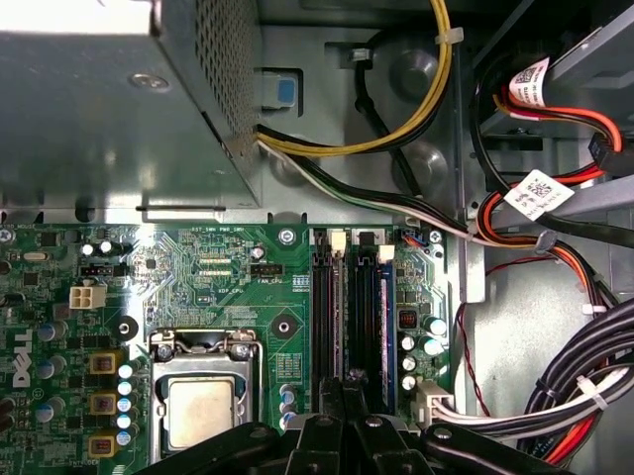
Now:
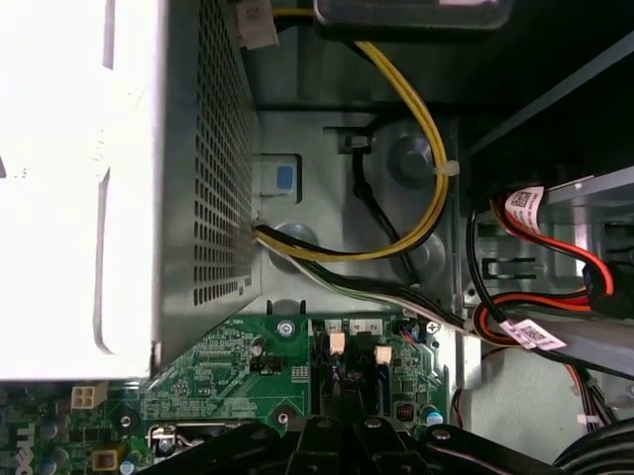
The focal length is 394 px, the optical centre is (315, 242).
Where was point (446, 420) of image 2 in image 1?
[450, 330]
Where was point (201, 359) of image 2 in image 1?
[201, 267]
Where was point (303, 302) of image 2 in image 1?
[304, 214]
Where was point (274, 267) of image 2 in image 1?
[276, 181]
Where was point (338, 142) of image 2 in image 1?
[340, 58]
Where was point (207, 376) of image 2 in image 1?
[207, 284]
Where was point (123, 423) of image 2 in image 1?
[121, 330]
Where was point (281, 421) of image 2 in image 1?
[282, 329]
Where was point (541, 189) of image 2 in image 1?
[546, 61]
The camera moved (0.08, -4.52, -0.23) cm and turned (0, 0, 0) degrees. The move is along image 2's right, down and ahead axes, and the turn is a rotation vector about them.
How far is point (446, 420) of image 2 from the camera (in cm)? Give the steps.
In image 1: (450, 330)
Lens distortion: small
Corrected for the turn = (450, 330) rotated by (0, 0, 0) degrees = (450, 330)
Shift in y = 330 - 420 = -90 px
Pixels from centre = 330 - 242 = 88 px
Depth = (focal length × move down - pixels from centre × move ahead) / shift = (394 × (-4.52) - 88 × (-0.23)) / (-90) = (-1780.88 - (-20.24)) / (-90) = -1760.64 / (-90) = 19.6 cm
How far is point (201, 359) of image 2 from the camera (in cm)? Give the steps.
In image 1: (201, 267)
Lens distortion: small
Corrected for the turn = (201, 267) rotated by (0, 0, 0) degrees = (201, 267)
Shift in y = 267 - 359 = -92 px
Pixels from centre = 267 - 242 = 25 px
Depth = (focal length × move down - pixels from centre × move ahead) / shift = (394 × (-4.52) - 25 × (-0.23)) / (-92) = (-1780.88 - (-5.75)) / (-92) = -1775.13 / (-92) = 19.3 cm
